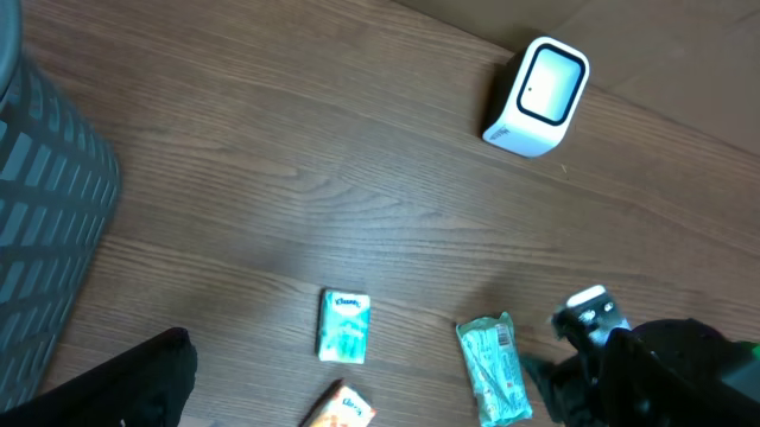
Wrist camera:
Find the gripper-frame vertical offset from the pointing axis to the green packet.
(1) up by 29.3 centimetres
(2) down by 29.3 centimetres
(2)
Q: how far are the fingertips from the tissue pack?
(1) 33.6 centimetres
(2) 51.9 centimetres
(1)
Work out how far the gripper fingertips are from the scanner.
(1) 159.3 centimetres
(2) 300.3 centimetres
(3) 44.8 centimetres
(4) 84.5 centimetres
(3)
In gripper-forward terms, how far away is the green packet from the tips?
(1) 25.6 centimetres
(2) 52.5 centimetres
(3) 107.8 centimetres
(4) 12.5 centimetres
(1)
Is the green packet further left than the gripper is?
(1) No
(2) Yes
(1)
